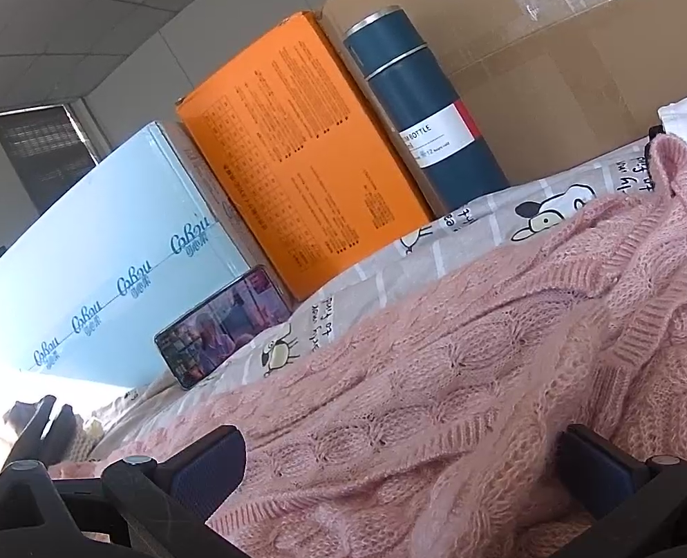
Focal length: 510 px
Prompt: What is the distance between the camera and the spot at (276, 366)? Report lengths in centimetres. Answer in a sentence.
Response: The spot at (276, 366) has a depth from the camera of 39.4 cm.

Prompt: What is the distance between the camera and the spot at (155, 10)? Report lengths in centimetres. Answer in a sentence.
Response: The spot at (155, 10) has a depth from the camera of 353.1 cm.

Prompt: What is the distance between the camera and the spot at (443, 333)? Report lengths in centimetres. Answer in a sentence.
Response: The spot at (443, 333) has a depth from the camera of 23.0 cm.

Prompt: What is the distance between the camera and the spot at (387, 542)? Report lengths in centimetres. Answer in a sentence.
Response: The spot at (387, 542) has a depth from the camera of 15.0 cm.

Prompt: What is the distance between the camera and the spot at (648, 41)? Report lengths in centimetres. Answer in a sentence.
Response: The spot at (648, 41) has a depth from the camera of 39.0 cm.

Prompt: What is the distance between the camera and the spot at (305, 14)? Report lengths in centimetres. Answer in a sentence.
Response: The spot at (305, 14) has a depth from the camera of 48.9 cm.

